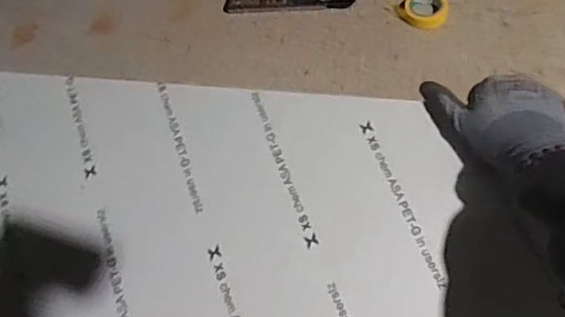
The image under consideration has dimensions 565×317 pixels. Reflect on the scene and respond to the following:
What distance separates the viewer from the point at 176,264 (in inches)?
21.27

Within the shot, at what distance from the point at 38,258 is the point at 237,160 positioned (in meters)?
0.20

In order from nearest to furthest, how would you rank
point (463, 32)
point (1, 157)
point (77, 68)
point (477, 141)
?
point (477, 141), point (1, 157), point (463, 32), point (77, 68)

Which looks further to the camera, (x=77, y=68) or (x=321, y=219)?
(x=77, y=68)

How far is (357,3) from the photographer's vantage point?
2.513 feet

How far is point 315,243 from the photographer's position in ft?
1.73

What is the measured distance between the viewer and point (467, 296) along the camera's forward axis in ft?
1.58

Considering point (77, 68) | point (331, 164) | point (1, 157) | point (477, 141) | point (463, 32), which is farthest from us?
point (77, 68)

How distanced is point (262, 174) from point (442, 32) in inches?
12.94

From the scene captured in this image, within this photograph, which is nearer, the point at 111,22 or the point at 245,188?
the point at 245,188

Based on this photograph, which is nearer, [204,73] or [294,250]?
[294,250]

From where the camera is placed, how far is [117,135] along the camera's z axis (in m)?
0.60

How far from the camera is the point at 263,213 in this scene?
545 millimetres

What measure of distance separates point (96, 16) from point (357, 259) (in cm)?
57.3

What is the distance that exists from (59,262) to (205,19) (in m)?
0.39

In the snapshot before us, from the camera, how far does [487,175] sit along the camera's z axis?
19.70 inches

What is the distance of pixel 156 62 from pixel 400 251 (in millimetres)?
441

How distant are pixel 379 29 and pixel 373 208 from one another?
30.9cm

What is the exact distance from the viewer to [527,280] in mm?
471

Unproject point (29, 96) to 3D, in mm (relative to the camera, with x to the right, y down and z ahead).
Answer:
(-266, -69, 639)

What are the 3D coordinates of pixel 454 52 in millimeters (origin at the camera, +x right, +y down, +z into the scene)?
(222, -136, 693)

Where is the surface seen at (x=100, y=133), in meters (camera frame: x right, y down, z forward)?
(-0.184, -0.028, 0.611)

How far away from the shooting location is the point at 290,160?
0.56m
